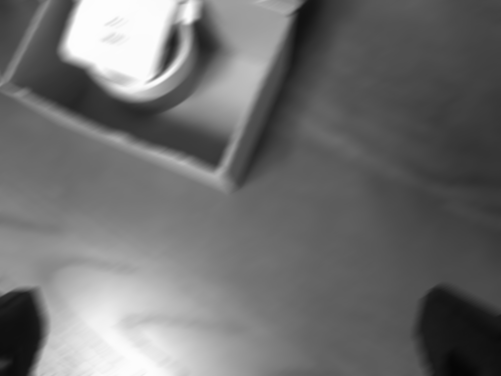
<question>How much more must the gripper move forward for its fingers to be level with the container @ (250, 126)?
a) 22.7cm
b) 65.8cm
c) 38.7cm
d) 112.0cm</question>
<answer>a) 22.7cm</answer>
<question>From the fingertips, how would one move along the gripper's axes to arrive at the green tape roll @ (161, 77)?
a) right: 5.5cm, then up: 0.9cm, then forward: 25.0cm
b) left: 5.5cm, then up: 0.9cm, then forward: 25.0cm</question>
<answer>b) left: 5.5cm, then up: 0.9cm, then forward: 25.0cm</answer>
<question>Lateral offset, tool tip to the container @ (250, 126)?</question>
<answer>right: 1.6cm</answer>
